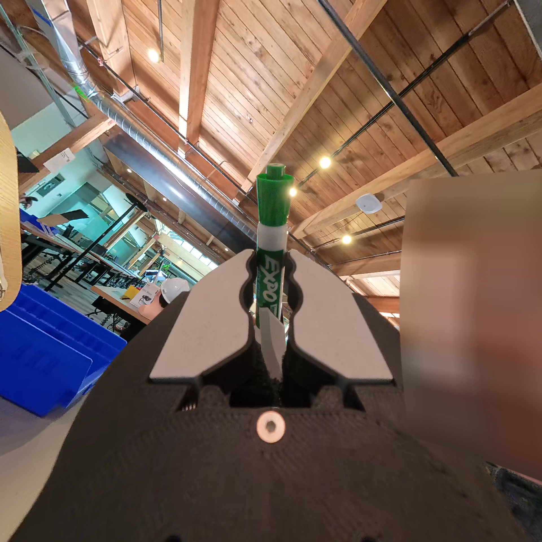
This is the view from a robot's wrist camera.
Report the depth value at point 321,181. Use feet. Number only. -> 10.7
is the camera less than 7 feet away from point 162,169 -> No
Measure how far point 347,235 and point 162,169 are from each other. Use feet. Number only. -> 11.8
